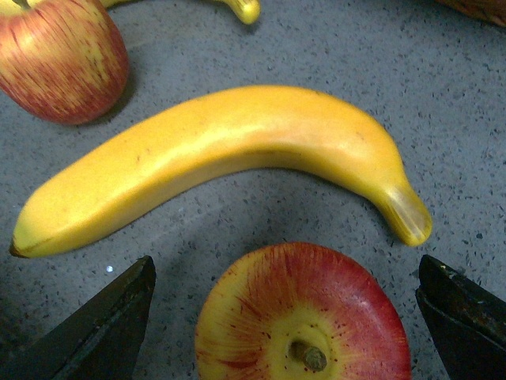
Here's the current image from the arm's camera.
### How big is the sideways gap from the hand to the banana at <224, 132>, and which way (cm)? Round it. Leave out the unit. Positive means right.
-2

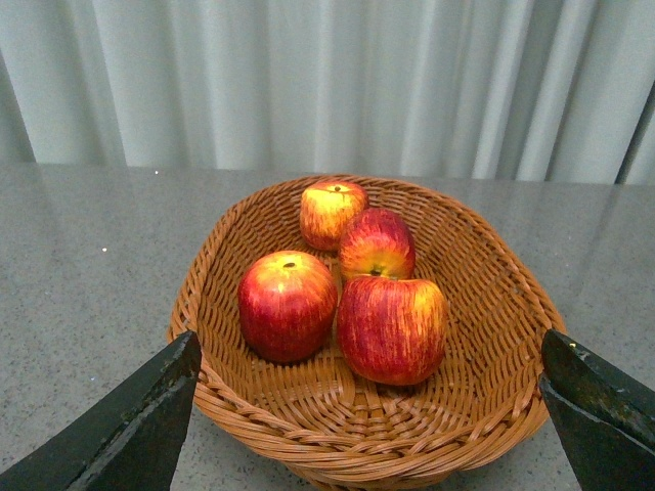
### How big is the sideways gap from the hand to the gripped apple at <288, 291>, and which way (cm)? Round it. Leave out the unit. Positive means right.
-3

